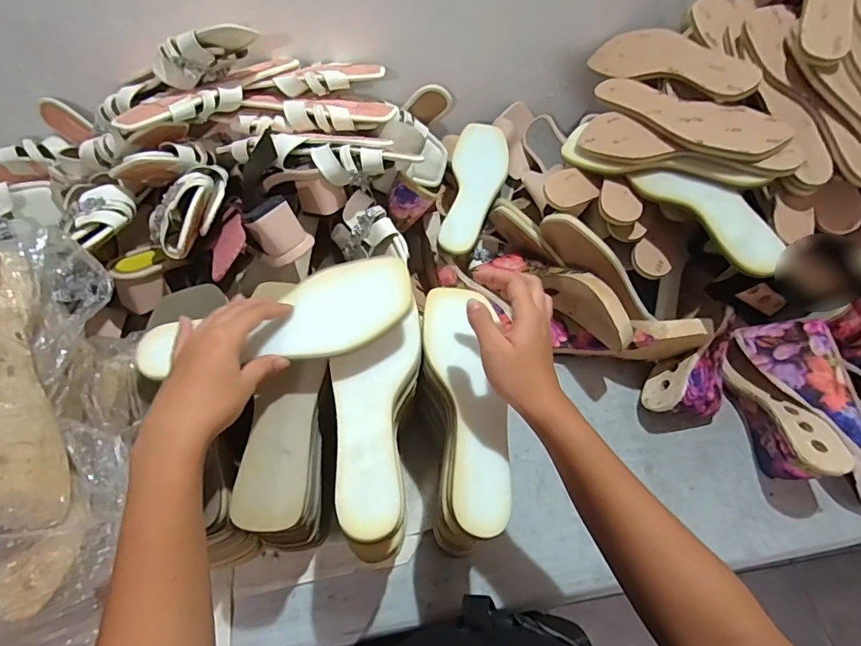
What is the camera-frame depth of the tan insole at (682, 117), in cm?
57.3
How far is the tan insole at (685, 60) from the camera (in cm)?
62.2
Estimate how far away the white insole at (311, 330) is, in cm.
42.6
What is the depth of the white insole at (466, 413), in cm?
44.2
